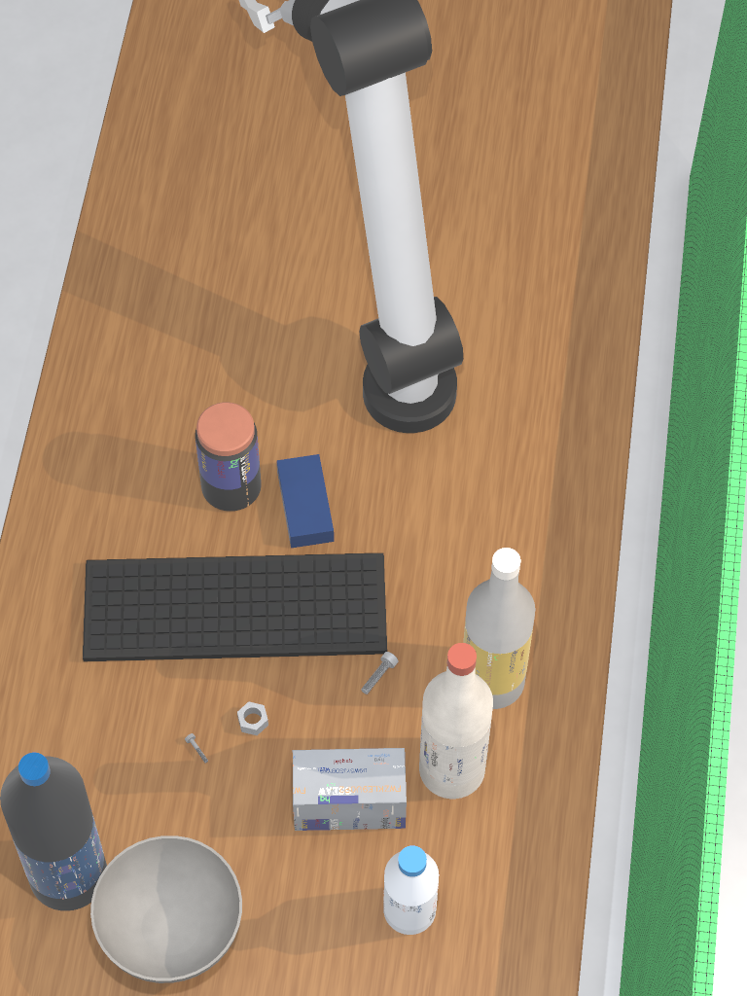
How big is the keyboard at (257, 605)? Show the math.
Physical size ~ 35.8 cm
Edges: (83, 610), (385, 603)
Size in the image = sqrt((385 - 83)**2 + (610 - 603)**2) = 302 px
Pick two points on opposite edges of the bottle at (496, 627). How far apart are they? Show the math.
Physical size ~ 7.3 cm
Edges: (465, 623), (531, 632)
Size in the image = sqrt((531 - 465)**2 + (632 - 623)**2) = 67 px
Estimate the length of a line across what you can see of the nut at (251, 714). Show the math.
Physical size ~ 3.9 cm
Edges: (248, 702), (256, 734)
Size in the image = sqrt((256 - 248)**2 + (734 - 702)**2) = 33 px
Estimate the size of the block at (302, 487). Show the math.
Physical size ~ 11.2 cm
Edges: (297, 457), (313, 543)
Size in the image = sqrt((313 - 297)**2 + (543 - 457)**2) = 87 px
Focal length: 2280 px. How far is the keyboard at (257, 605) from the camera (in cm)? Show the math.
Depth = focal length * physical size / size in the image = 2280 * 35.8 / 302 = 270.3 cm
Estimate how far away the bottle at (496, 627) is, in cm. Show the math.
Depth = focal length * physical size / size in the image = 2280 * 7.3 / 67 = 248.4 cm
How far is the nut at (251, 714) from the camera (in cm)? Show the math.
Depth = focal length * physical size / size in the image = 2280 * 3.9 / 33 = 269.5 cm
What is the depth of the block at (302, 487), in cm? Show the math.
Depth = focal length * physical size / size in the image = 2280 * 11.2 / 87 = 293.5 cm
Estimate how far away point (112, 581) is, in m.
2.724
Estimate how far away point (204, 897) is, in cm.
253.9
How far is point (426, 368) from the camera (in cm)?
274.7
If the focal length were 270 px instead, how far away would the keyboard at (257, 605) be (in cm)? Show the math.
Depth = focal length * physical size / size in the image = 270 * 35.8 / 302 = 32.0 cm
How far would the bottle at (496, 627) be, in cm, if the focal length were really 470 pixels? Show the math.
Depth = focal length * physical size / size in the image = 470 * 7.3 / 67 = 51.2 cm
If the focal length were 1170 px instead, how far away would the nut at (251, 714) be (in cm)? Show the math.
Depth = focal length * physical size / size in the image = 1170 * 3.9 / 33 = 138.3 cm
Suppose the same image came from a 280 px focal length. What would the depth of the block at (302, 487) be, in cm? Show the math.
Depth = focal length * physical size / size in the image = 280 * 11.2 / 87 = 36.0 cm
